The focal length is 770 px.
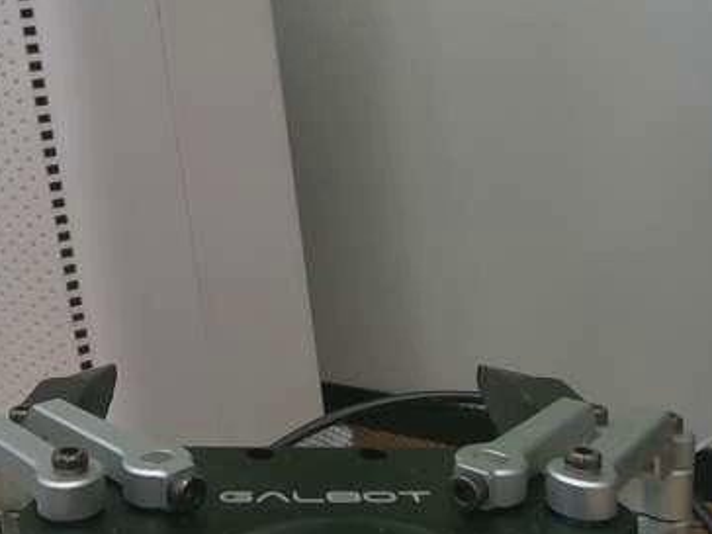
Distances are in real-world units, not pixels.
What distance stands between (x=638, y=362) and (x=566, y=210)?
0.19 meters

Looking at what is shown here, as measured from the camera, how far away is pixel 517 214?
3.139 feet

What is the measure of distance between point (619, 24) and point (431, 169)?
28.4 cm

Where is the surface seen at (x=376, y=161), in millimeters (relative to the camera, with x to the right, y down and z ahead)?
(27, -145, 1053)

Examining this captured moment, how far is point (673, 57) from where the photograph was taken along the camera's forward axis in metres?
0.81

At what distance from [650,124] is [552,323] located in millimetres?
264

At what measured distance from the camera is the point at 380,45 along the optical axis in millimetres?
1001

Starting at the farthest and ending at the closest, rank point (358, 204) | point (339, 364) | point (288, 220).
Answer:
point (339, 364) → point (358, 204) → point (288, 220)

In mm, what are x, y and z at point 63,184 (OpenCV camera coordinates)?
(-239, -67, 604)

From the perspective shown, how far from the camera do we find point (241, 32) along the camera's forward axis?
0.75 meters

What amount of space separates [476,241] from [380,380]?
27.3cm

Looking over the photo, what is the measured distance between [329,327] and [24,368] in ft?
1.82

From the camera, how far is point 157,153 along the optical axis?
66.1 centimetres

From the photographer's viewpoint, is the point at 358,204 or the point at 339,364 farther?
the point at 339,364

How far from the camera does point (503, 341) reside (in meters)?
1.01

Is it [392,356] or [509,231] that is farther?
[392,356]

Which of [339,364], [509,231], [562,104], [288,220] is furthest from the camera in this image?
[339,364]

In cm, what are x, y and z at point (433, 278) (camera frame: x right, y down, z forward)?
(10.1, 1.4, 105.1)

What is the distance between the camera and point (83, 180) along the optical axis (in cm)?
60.2

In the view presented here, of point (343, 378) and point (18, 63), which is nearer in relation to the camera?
point (18, 63)

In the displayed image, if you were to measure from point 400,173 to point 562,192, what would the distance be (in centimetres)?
21.8

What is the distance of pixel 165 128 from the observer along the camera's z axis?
0.67 metres

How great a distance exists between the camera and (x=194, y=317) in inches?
27.77
